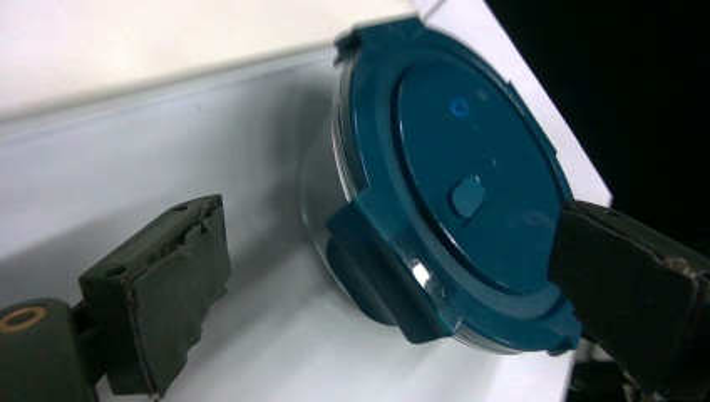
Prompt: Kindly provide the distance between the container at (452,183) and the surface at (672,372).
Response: About 8.0 cm

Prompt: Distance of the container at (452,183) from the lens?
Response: About 13.1 cm

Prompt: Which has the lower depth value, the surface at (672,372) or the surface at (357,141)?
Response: The surface at (672,372)

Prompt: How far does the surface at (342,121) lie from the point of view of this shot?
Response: About 11.9 cm

